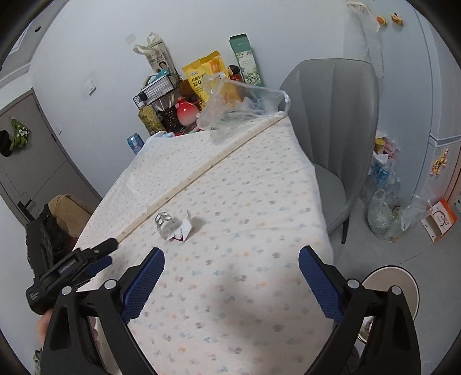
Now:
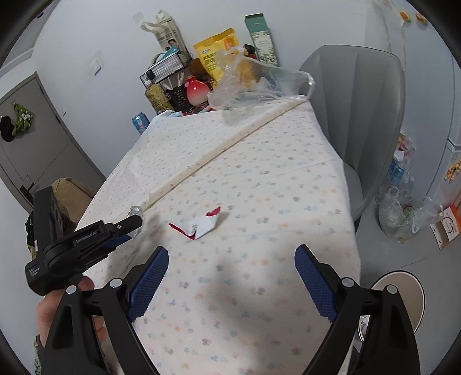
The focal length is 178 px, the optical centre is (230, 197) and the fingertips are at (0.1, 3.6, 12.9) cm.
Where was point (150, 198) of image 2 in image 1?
[148, 210]
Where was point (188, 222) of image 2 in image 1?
[182, 227]
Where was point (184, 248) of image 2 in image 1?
[179, 249]
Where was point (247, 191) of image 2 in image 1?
[231, 199]
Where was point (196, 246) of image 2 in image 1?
[189, 246]
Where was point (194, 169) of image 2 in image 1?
[186, 183]
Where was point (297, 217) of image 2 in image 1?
[272, 217]
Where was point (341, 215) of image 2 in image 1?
[311, 212]
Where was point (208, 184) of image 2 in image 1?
[198, 195]
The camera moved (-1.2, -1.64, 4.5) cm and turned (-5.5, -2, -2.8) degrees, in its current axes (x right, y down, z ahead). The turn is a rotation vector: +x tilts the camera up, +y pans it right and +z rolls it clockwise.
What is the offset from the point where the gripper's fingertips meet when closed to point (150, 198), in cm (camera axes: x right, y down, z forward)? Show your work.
Same point in image 1: (148, 210)
Lens distortion: small
With the camera's turn undone = (148, 210) rotated by (5.5, 2, 2.8) degrees = (155, 189)
Parallax in y = 189 - 198 = -9 px, too small to triangulate
Estimated depth ≈ 31.1 cm
Right of the camera ≈ -15.2 cm
Down from the camera ≈ 0.1 cm
Offset = (right, down, depth) - fingertips = (-15.2, 0.1, 31.1) - (0.1, 3.6, 12.9) = (-15.3, -3.5, 18.2) cm
Between the fingers? no
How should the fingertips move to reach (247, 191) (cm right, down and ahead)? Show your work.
Same point in image 1: (231, 199)
Lens distortion: small
With the camera's turn undone = (231, 199) rotated by (5.5, 2, 2.8) degrees = (238, 182)
Parallax in x = 238 - 247 = -9 px, too small to triangulate
Estimated depth ≈ 25.5 cm
Right of the camera = (x - centre x) * depth / focal length = (247 - 230) * 25.5 / 178 = 2.4 cm
Down from the camera = (y - centre y) * depth / focal length = (191 - 197) * 25.5 / 178 = -0.9 cm
Offset = (right, down, depth) - fingertips = (2.4, -0.9, 25.5) - (0.1, 3.6, 12.9) = (2.3, -4.5, 12.6) cm
Between the fingers? no
